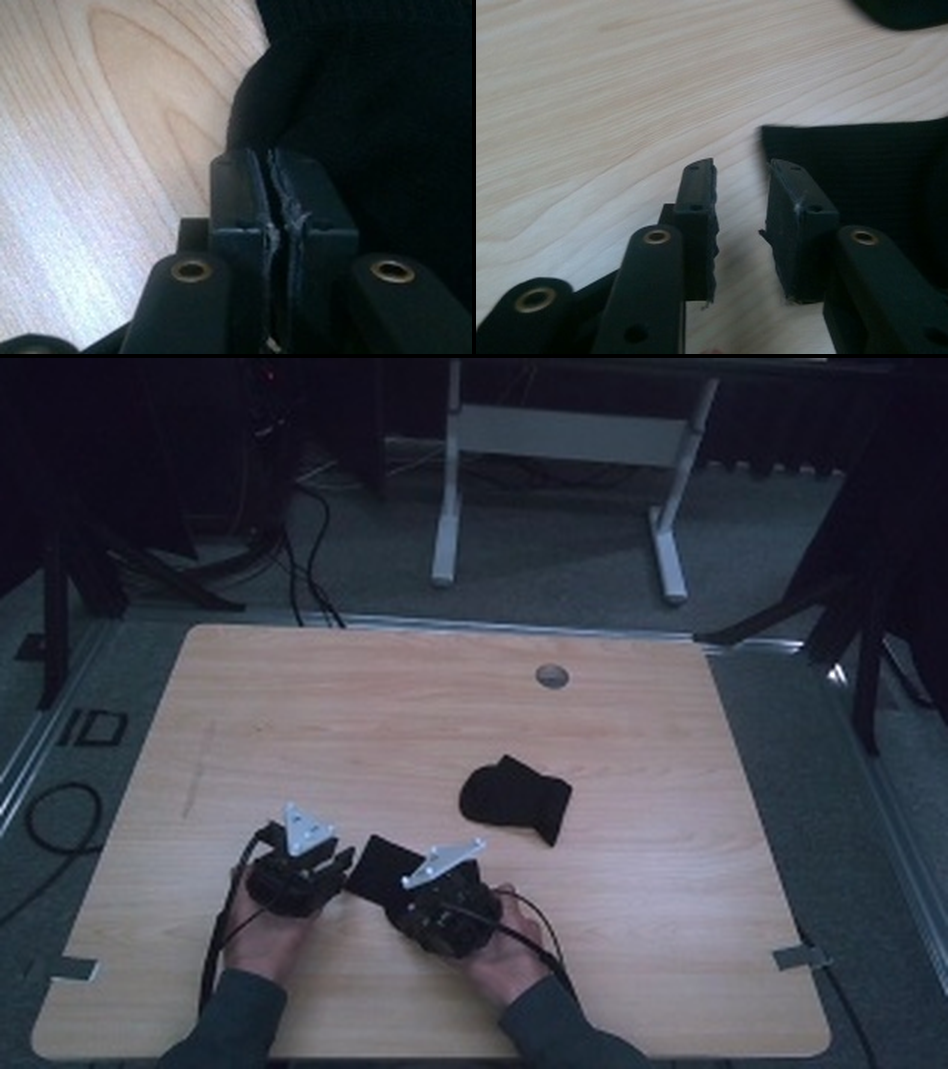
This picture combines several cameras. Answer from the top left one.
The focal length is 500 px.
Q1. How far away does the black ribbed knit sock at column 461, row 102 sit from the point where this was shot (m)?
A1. around 0.097 metres

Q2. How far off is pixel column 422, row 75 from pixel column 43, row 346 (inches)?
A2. around 3.2 inches

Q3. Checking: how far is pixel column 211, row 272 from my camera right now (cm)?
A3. around 7.2 centimetres

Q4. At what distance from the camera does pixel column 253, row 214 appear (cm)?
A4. around 7.9 centimetres

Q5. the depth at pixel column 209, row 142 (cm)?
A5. around 11.9 centimetres

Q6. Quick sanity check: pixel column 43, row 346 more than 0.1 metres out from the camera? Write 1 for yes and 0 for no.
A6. 0

